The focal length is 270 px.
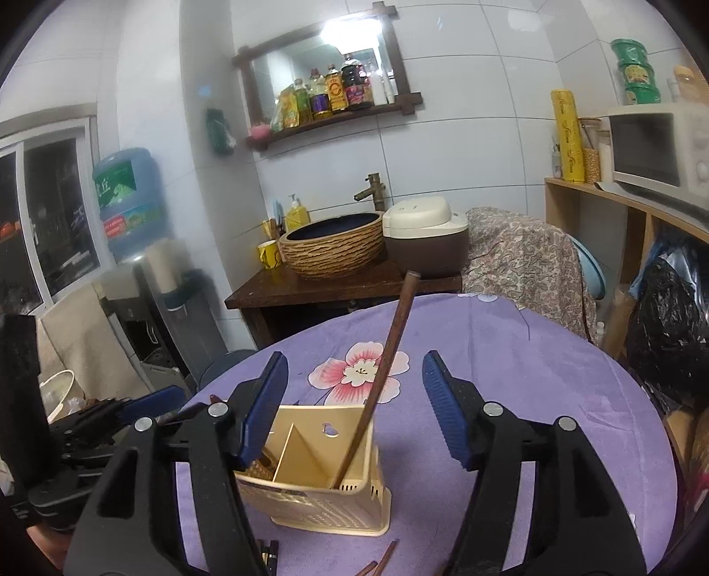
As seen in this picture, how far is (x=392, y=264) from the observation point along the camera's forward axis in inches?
33.70

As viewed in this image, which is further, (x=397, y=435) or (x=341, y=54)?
(x=341, y=54)

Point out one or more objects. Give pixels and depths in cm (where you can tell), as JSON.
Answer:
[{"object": "long brown chopstick", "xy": [381, 377]}, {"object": "water dispenser", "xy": [129, 208]}, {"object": "cream plastic utensil caddy", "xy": [319, 501], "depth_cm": 13.6}]

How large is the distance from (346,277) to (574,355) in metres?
0.653

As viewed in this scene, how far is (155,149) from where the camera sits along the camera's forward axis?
29.40 inches

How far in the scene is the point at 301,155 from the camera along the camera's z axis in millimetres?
1078

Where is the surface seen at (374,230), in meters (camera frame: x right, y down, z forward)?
(0.057, -0.167, 0.803)

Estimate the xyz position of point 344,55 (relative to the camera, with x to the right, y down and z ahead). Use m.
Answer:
(-0.045, -0.973, 0.843)

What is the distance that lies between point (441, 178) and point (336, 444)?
105.8 cm

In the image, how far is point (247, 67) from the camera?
895mm

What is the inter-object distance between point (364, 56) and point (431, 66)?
0.280 metres

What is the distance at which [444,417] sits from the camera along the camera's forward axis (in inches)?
3.59

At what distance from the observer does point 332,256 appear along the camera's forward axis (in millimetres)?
789

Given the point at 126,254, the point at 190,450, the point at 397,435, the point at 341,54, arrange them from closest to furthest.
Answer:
the point at 190,450 < the point at 397,435 < the point at 126,254 < the point at 341,54

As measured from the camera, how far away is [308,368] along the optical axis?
18.16 inches

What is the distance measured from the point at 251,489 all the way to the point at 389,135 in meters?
1.142

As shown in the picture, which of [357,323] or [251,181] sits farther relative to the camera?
[251,181]

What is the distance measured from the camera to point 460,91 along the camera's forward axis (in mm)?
830
